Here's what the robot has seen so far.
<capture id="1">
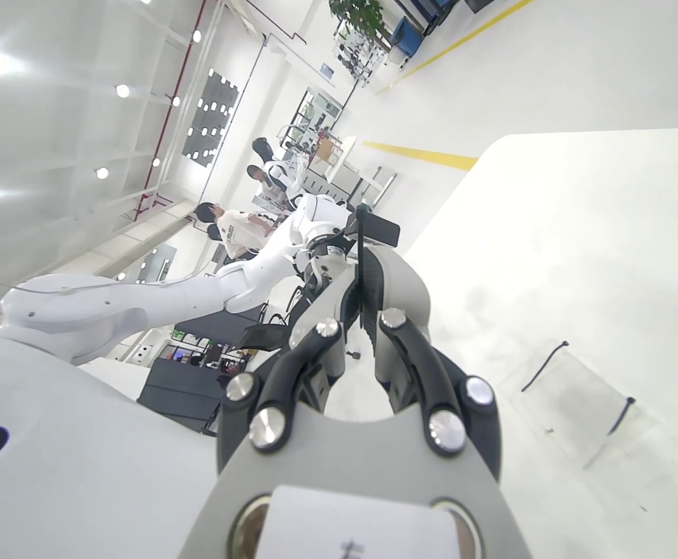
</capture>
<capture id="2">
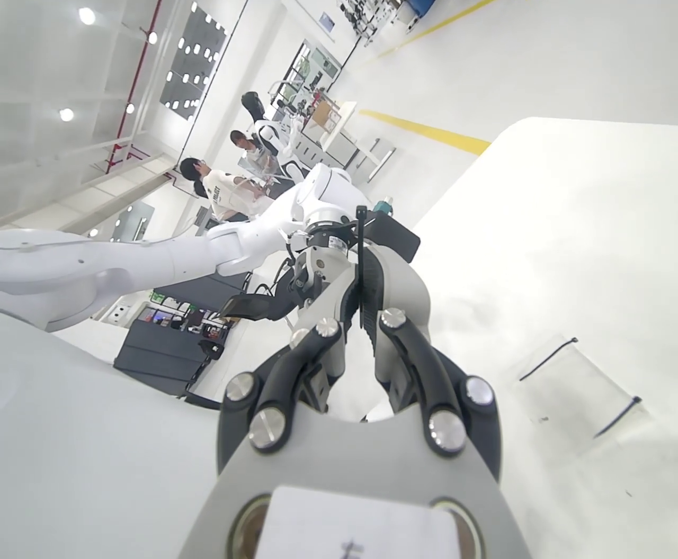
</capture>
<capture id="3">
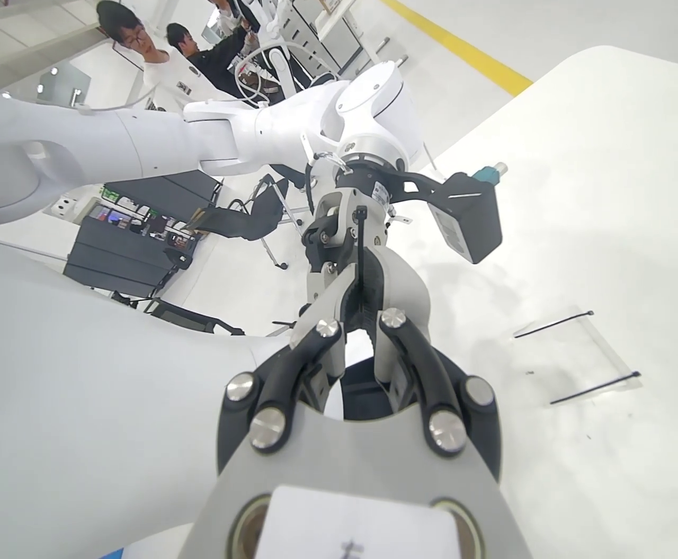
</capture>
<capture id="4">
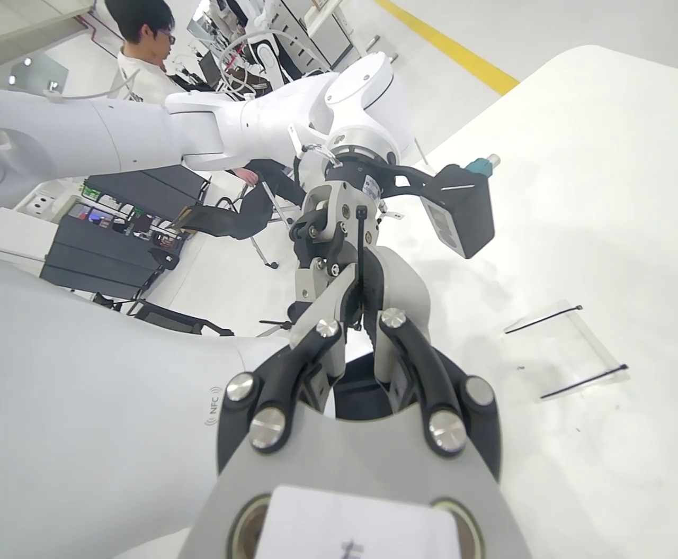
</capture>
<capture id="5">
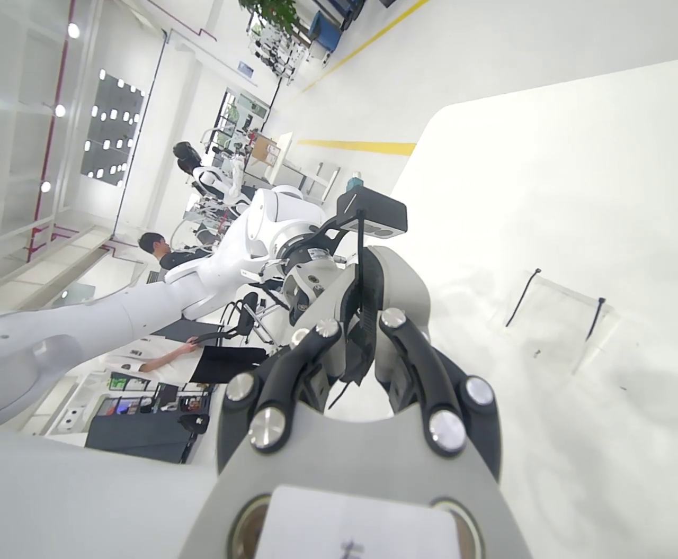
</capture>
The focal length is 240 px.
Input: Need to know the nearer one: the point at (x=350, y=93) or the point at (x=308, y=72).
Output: the point at (x=350, y=93)
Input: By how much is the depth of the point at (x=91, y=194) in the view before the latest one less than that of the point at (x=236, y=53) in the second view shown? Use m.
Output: 2.009 m
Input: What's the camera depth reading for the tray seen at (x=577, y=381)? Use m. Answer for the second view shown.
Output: approx. 0.281 m
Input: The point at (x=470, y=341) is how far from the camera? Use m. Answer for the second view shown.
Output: approx. 0.397 m
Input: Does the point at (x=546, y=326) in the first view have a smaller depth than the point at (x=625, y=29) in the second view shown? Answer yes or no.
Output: yes
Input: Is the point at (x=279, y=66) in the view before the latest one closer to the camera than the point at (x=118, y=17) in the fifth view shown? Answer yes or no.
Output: yes
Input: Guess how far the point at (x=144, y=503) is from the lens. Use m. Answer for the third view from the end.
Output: approx. 0.217 m
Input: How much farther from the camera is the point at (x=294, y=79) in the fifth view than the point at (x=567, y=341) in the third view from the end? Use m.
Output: 5.172 m
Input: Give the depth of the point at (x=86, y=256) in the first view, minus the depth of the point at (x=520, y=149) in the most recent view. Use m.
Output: 4.357 m
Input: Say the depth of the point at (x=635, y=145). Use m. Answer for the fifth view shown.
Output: approx. 0.289 m
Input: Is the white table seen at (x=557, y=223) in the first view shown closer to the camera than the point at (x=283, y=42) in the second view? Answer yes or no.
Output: yes
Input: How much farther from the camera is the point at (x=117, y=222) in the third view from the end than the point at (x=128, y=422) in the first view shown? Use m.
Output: 3.380 m
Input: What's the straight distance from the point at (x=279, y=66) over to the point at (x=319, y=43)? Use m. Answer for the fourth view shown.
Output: approx. 0.815 m
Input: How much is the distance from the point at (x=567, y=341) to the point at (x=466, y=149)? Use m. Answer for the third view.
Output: approx. 0.419 m
